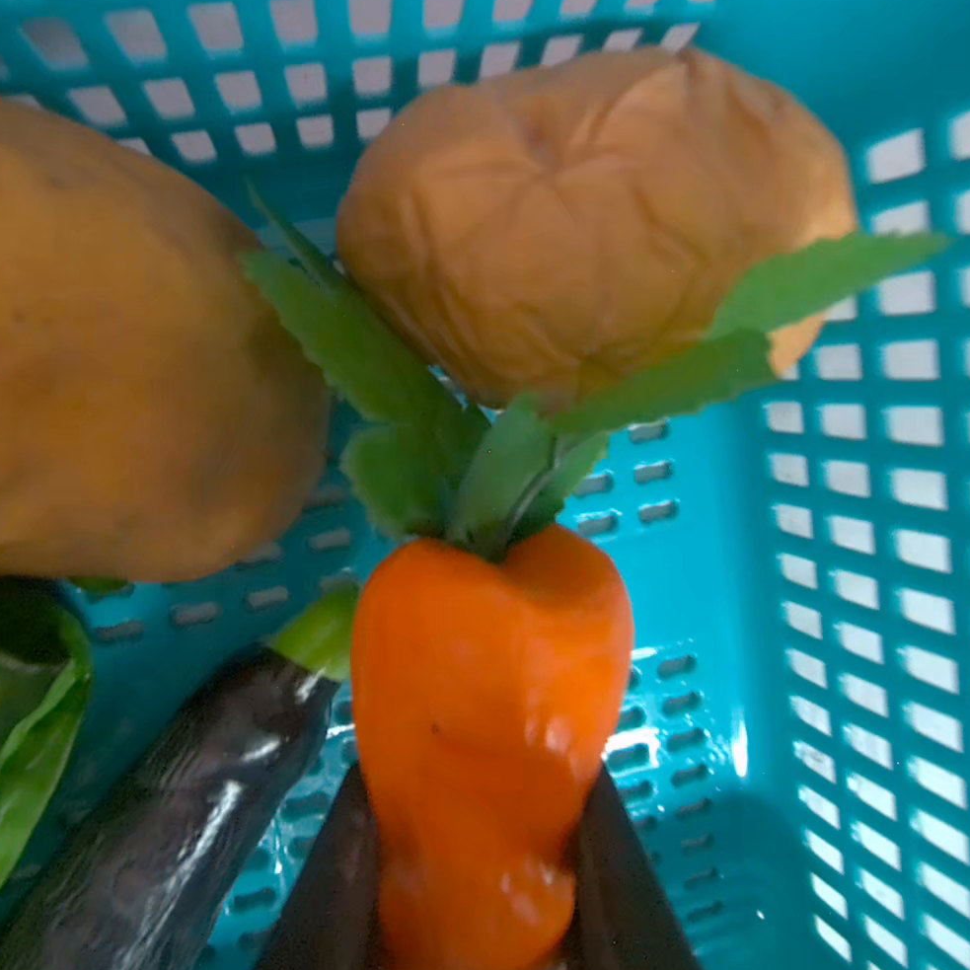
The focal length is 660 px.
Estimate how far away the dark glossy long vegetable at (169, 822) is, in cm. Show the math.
Actual size: about 3.1 cm
Edges: (116, 781), (238, 875)
Size in pixels = sqrt((238 - 116)^2 + (875 - 781)^2) = 154 px
Distance = focal length * actual size / size in pixels = 660 * 3.1 / 154 = 13.3 cm
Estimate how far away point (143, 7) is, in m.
0.099
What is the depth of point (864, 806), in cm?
16.0
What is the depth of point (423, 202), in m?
0.088
